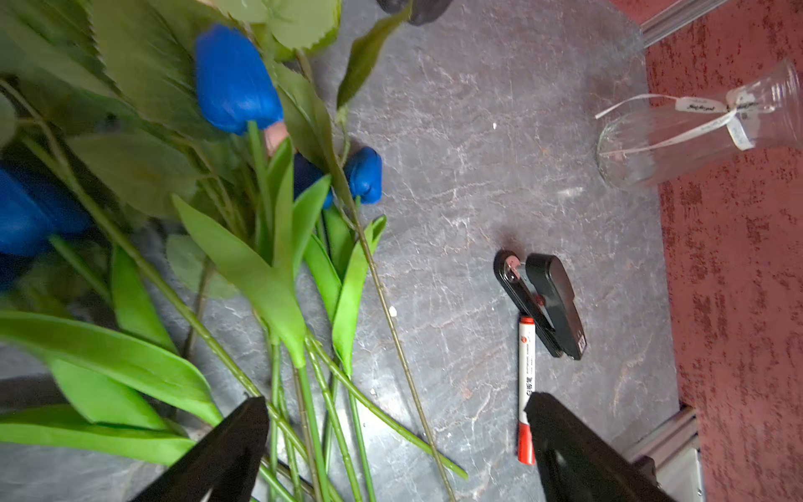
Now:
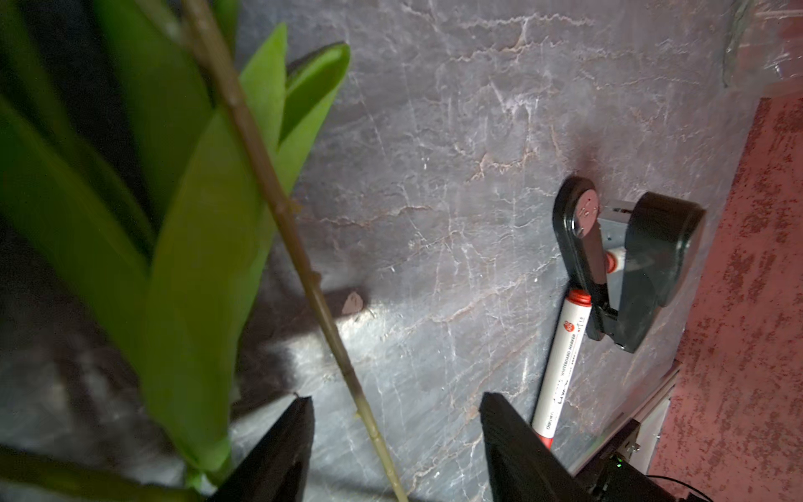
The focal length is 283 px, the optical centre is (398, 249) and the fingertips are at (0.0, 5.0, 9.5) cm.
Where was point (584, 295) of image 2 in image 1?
[528, 318]
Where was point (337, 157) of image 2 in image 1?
[383, 252]
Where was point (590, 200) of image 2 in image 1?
[513, 261]
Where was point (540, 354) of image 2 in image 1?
[510, 361]
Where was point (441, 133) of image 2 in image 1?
[423, 238]
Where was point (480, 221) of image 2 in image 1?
[449, 275]
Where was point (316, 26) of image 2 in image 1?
[375, 211]
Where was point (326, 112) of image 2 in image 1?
[380, 237]
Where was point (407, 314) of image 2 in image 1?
[417, 320]
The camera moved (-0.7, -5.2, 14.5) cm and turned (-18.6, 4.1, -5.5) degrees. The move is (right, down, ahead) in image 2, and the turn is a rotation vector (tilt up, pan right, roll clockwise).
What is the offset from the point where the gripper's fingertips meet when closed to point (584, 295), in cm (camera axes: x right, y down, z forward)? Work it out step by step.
Match in image 1: (528, 318)
Lens distortion: small
With the camera's turn undone = (528, 318) rotated by (18.6, -4.1, 5.5) degrees = (498, 235)
Parallax in x = 498 - 584 = -86 px
Pixels from centre = 498 - 398 = 100 px
Depth = (focal length · move right - pixels from centre · move ahead) / parallax = (283 · (-0.7) - 100 · 14.5) / (-86) = (-198.1 - 1450) / (-86) = -1648.1 / (-86) = 19.2 cm
Right of the camera = (x - centre x) · depth / focal length = (584 - 398) · 19.2 / 283 = 12.6 cm
Down from the camera = (y - centre y) · depth / focal length = (295 - 249) · 19.2 / 283 = 3.1 cm
From the fingertips = (right, down, depth) - fingertips = (12.6, 3.1, 19.2) - (0.0, 5.0, 9.5) = (12.6, -1.9, 9.7) cm
If I closed now, would that point be between the fingertips? no
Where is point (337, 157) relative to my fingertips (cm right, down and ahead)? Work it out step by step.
Match in image 1: (383, 252)
Lens distortion: small
With the camera's turn undone = (383, 252) rotated by (18.6, -4.1, 5.5) degrees = (365, 154)
Parallax in x = 365 - 337 = 28 px
Pixels from centre = 365 - 398 = -33 px
Depth = (focal length · move right - pixels from centre · move ahead) / parallax = (283 · (-0.7) - (-33) · 14.5) / 28 = (-198.1 - (-478.5)) / 28 = 280.4 / 28 = 10.0 cm
Right of the camera ≈ -2.2 cm
Down from the camera ≈ -3.0 cm
From the fingertips = (right, down, depth) - fingertips = (-2.2, -3.0, 10.0) - (0.0, 5.0, 9.5) = (-2.2, -8.0, 0.5) cm
If I closed now, would that point be between the fingertips? no
